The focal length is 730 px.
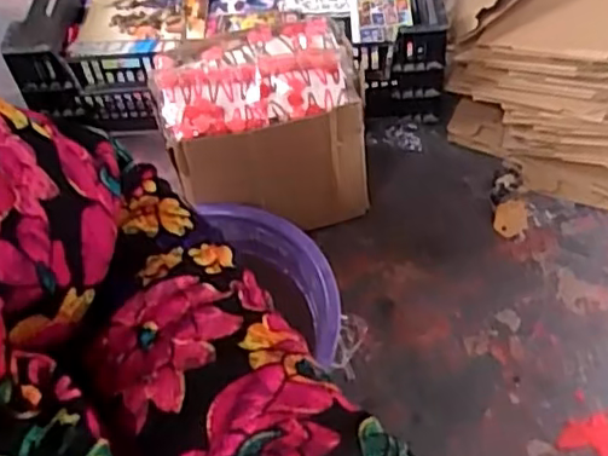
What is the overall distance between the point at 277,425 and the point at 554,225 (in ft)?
2.678

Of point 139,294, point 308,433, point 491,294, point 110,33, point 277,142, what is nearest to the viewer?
point 308,433

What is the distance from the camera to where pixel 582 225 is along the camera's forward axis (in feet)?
3.192

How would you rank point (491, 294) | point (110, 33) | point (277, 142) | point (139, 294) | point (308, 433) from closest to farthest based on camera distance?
1. point (308, 433)
2. point (139, 294)
3. point (277, 142)
4. point (491, 294)
5. point (110, 33)

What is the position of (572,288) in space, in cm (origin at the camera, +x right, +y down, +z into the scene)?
(33.8, 7.4, 91.5)

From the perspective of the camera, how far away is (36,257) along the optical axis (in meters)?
0.255

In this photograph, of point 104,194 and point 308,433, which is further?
point 104,194

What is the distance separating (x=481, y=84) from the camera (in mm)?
1001

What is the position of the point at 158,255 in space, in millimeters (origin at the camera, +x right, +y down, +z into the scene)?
(-58, 10, 303)

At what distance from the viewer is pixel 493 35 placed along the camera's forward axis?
3.199ft

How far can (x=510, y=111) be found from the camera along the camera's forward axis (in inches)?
38.73

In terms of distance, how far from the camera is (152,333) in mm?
278

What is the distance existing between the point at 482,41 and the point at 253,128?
1.234 ft

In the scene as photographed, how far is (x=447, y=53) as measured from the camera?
3.320ft

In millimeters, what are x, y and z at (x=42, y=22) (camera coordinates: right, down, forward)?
(-433, -344, 1216)

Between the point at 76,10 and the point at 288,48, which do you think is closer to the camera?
the point at 288,48

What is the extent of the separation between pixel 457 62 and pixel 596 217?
287 mm

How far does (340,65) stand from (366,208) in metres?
0.224

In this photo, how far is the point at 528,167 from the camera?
3.287 feet

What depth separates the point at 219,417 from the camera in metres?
0.246

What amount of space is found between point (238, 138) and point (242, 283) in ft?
1.753

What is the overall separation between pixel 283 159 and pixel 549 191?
382 mm

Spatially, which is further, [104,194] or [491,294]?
[491,294]
